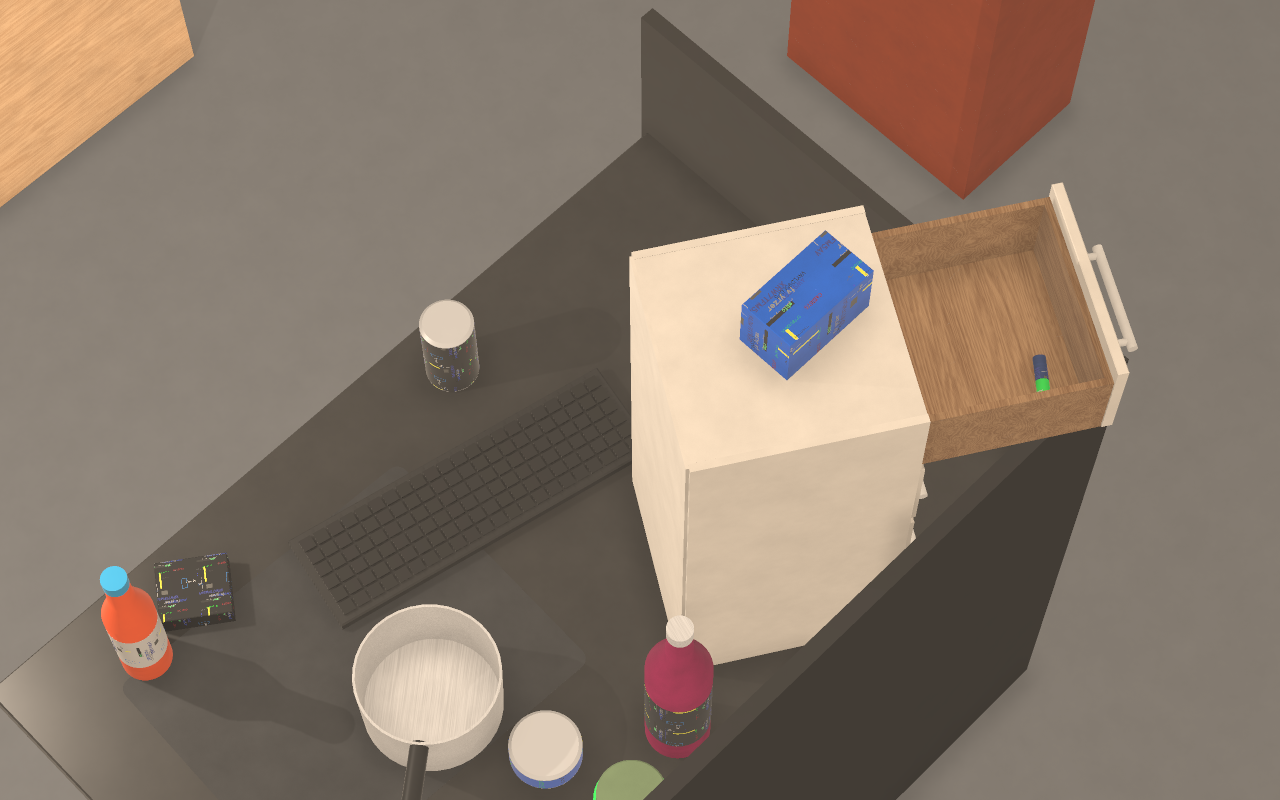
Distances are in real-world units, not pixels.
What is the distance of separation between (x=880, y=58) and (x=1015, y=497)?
1.206 metres

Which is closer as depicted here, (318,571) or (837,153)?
(318,571)

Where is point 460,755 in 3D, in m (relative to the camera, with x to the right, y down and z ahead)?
(-0.204, 0.405, 3.179)

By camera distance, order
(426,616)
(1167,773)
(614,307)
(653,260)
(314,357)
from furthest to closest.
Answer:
1. (314,357)
2. (1167,773)
3. (614,307)
4. (426,616)
5. (653,260)

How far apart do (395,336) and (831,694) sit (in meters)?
1.285

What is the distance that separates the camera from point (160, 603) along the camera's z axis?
10.720 ft

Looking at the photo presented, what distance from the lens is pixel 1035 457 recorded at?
10.013ft

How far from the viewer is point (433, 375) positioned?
3.398 metres

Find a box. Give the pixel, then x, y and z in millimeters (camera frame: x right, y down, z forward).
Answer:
(806, 305), at (166, -94, 2775)

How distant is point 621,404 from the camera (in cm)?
340.1

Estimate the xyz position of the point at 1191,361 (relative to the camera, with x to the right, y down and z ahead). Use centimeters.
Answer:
(81.5, -5.7, 412.6)

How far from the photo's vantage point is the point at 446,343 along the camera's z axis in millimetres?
3318

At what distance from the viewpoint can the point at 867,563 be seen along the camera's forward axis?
10.150ft

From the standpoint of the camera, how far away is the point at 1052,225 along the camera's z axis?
2.942m

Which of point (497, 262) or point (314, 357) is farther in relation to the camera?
point (314, 357)

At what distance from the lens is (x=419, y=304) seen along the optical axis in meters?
4.174

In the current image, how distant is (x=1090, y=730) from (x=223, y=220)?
1.501 meters

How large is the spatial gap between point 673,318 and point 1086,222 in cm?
153.4
